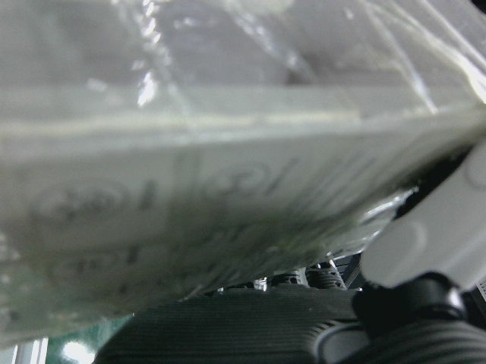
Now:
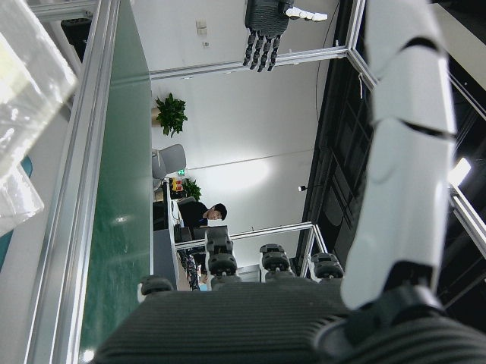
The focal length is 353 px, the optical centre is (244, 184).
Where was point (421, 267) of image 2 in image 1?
on the gripper
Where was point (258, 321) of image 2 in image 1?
on the gripper
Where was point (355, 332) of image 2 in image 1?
on the gripper
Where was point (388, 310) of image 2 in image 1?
on the gripper
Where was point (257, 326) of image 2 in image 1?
on the gripper
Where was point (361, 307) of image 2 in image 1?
on the gripper
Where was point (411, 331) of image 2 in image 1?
on the gripper
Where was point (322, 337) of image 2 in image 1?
on the gripper
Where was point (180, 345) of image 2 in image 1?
on the gripper
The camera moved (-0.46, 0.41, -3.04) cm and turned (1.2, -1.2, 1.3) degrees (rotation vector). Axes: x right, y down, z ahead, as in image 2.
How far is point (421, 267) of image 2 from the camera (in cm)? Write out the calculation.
Same point in image 1: it moves with the camera, so can't triangulate
Estimated depth ≈ 6.7 cm
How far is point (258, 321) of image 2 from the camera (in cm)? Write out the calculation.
Same point in image 1: it moves with the camera, so can't triangulate
Estimated depth ≈ 7.9 cm
